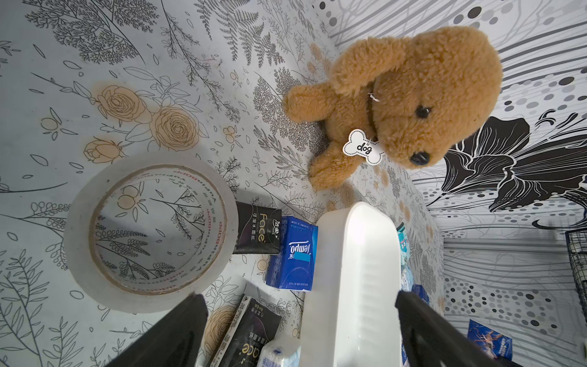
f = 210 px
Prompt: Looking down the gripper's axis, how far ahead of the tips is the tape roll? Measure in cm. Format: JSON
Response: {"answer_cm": 7.1}

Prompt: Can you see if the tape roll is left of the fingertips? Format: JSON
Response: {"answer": true}

